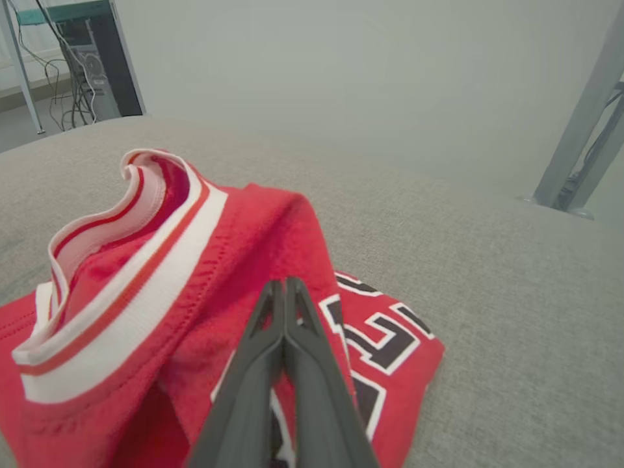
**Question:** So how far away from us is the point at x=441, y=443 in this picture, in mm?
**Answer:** 127 mm

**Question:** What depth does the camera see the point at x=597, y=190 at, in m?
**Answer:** 0.503 m

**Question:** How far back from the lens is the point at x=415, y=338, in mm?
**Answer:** 139 mm

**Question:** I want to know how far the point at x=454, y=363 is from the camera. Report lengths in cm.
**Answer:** 15.5 cm

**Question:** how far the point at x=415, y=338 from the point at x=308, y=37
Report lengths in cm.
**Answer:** 61.4 cm

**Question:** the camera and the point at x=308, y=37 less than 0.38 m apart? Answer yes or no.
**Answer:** no

